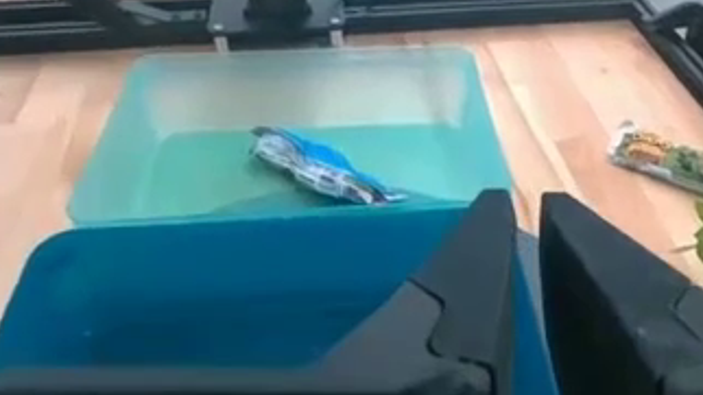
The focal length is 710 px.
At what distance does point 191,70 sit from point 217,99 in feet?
0.100

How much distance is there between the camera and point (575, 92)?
1.984 feet

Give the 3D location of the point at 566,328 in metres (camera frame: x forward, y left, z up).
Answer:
(0.089, -0.028, -0.017)

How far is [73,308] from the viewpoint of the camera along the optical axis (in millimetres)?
427

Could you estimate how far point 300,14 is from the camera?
669mm

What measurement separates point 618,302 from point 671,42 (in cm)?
65.1

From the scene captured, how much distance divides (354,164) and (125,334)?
197mm

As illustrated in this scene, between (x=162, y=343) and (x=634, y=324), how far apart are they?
39.8 centimetres

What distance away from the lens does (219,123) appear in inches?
22.90

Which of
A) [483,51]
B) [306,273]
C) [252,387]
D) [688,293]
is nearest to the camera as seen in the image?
[252,387]

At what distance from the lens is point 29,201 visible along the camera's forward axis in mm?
532

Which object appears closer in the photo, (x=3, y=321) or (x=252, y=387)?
(x=252, y=387)

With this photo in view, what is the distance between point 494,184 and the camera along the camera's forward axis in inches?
16.59

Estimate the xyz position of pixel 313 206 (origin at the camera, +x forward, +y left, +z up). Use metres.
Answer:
(0.509, 0.024, -0.005)

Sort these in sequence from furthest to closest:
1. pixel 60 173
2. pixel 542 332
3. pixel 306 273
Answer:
pixel 60 173, pixel 306 273, pixel 542 332

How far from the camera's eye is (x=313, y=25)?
2.166ft

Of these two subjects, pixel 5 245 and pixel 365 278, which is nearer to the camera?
pixel 365 278

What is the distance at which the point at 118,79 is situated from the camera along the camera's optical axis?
0.645 m

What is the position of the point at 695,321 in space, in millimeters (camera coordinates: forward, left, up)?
(63, -32, -12)

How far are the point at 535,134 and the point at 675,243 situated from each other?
0.149m

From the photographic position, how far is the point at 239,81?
0.567 metres

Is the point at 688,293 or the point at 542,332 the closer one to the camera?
the point at 688,293

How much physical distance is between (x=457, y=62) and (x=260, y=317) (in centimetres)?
24.3
